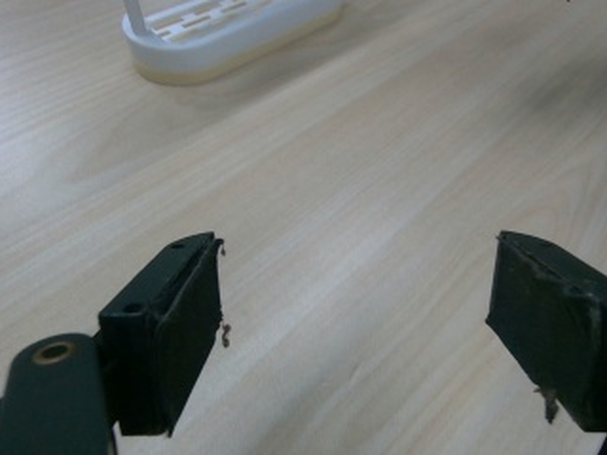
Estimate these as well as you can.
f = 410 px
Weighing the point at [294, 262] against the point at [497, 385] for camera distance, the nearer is the point at [497, 385].
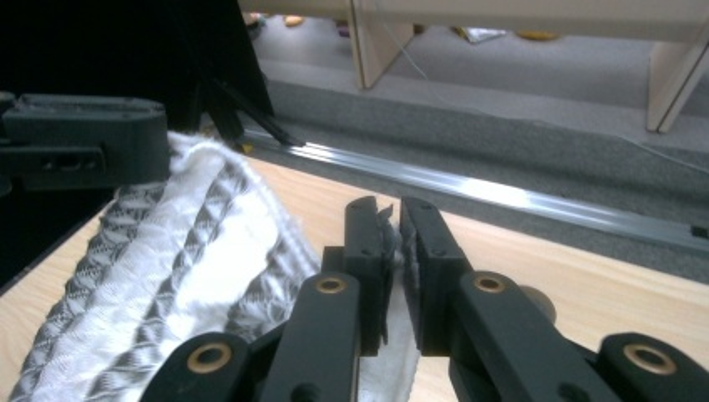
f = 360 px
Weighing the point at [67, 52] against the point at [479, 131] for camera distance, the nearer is the point at [67, 52].
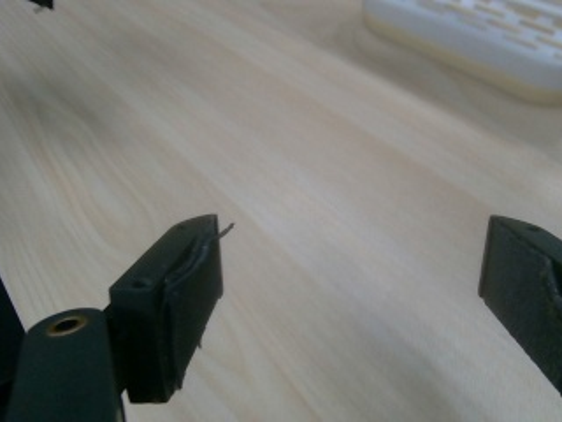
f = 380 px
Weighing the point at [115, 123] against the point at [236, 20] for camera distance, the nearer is the point at [115, 123].
